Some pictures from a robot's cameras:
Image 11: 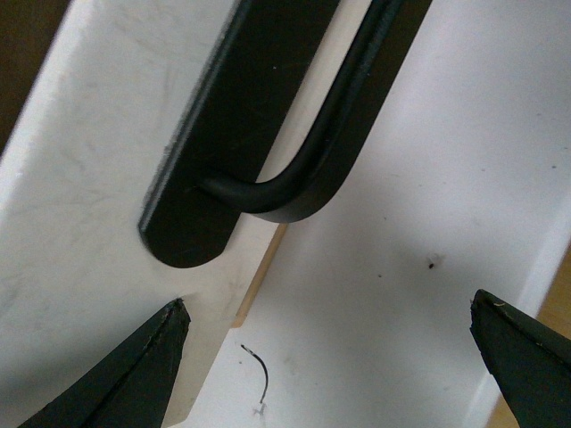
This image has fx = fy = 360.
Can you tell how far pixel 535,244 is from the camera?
It's roughly 19 centimetres from the lens.
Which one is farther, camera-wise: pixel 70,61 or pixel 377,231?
I think pixel 377,231.
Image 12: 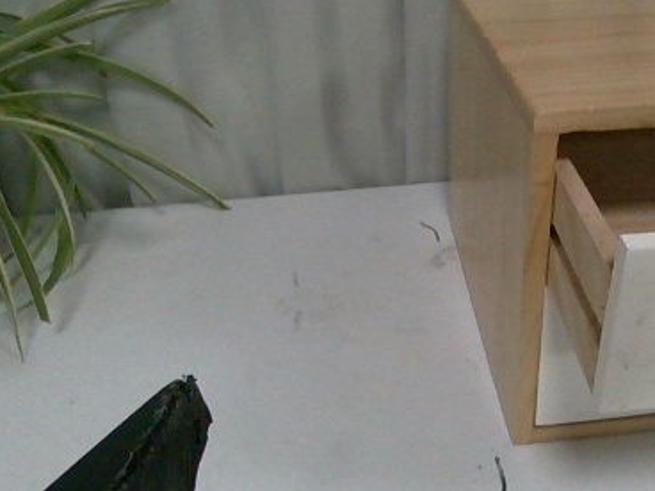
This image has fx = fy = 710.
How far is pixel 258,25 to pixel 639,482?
~43 centimetres
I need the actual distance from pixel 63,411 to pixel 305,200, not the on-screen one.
29 centimetres
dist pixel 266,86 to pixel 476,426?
About 33 centimetres.
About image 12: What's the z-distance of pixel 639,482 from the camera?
Somewhere near 38 centimetres.
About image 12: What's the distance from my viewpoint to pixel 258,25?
I'd say 57 centimetres.
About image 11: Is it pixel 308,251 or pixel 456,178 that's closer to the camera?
It looks like pixel 456,178 is nearer.
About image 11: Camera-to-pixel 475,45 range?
Close to 23 centimetres.
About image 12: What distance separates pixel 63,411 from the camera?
46 centimetres or so.
